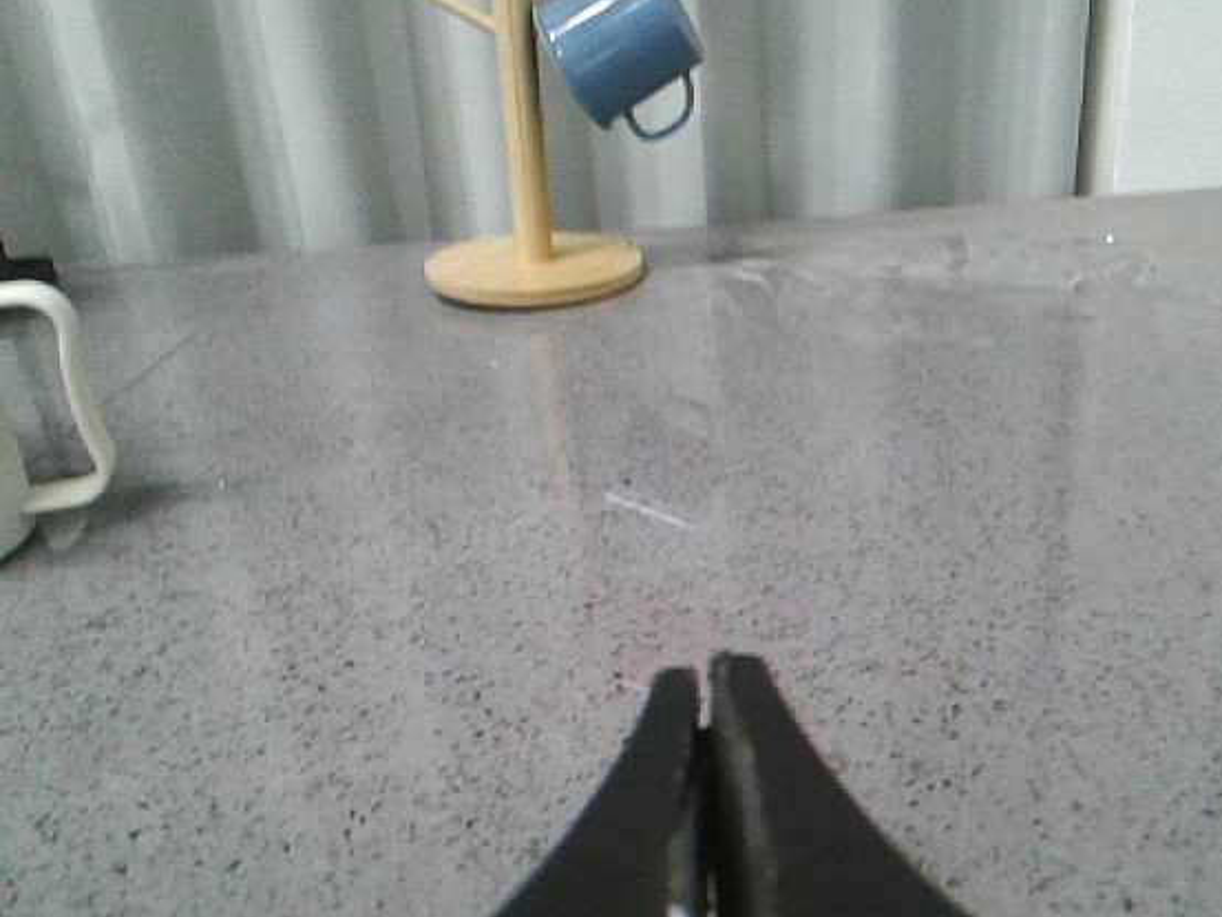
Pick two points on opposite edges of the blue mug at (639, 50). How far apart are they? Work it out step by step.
True size ≈ 7.4 cm
Edges: (570, 91), (691, 20)
Size in the image = sqrt((691 - 570)^2 + (91 - 20)^2) = 140 px
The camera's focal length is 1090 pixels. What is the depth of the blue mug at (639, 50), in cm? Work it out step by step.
Distance from the camera = focal length * true size / size in the image = 1090 * 7.4 / 140 = 57.6 cm
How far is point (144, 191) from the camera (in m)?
0.740
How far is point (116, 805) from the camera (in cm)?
24.6
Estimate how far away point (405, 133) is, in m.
0.772
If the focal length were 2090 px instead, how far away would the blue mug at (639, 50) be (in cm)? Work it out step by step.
Distance from the camera = focal length * true size / size in the image = 2090 * 7.4 / 140 = 110.5 cm
